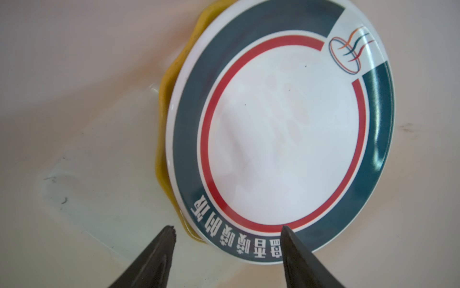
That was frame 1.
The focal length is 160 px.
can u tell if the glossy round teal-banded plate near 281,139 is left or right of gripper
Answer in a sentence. I'm going with right.
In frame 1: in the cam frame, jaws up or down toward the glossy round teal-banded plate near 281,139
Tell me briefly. Up, as the camera sees it.
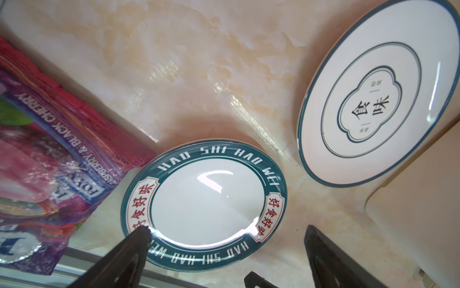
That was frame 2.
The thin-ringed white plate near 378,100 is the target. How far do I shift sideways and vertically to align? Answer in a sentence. Adjust 16.8 cm to the right and 4.7 cm up.
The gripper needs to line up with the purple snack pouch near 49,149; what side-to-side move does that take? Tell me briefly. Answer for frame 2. 11.2 cm to the left, more or less.
